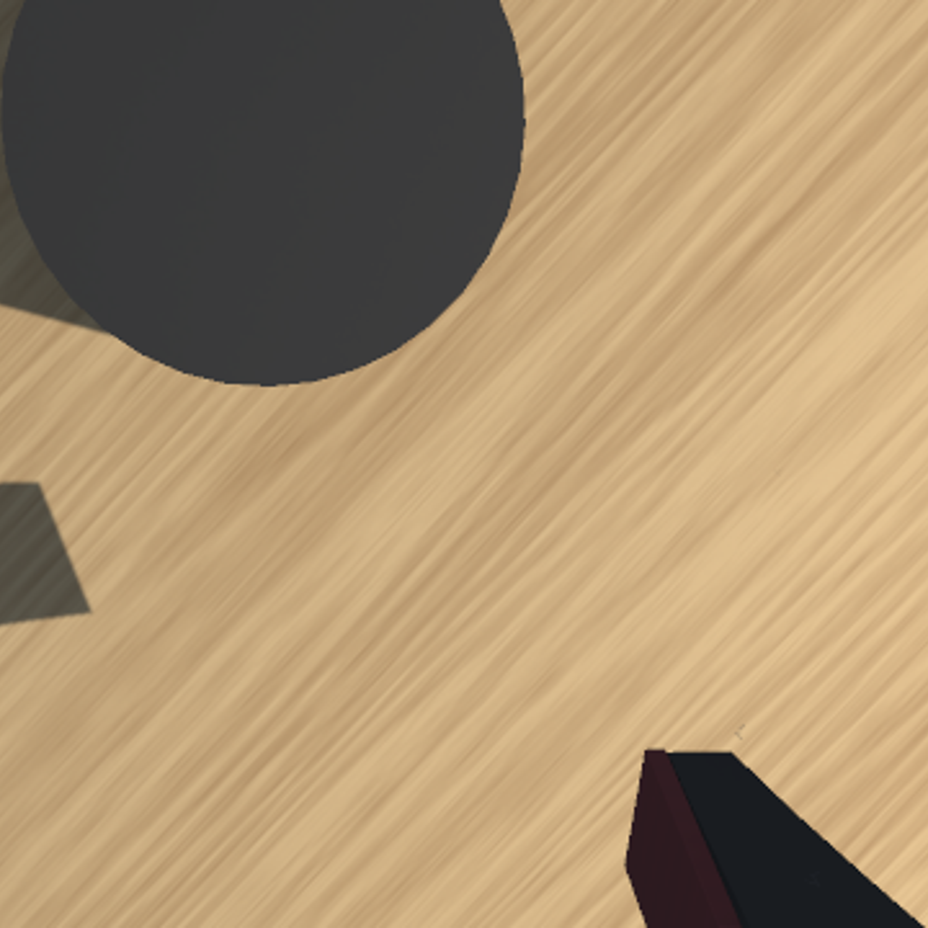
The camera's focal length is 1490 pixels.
- how far up or down should you move the gripper, in its own frame, to line up on the cap in cm? Roughly is fine.
- 5 cm up.
- To get the tool pointing straight at the surface at (733, 359), which way do I go and by how much in cm? Roughly is fine.
- 7 cm right, 2 cm up.
- Along the direction of approach, how far does the cap lie ahead of the tips in cm? Roughly is fine.
- About 4 cm.
- Where along the depth axis is the surface at (733, 359), counting from the camera in cm? Roughly is fine.
- About 18 cm.
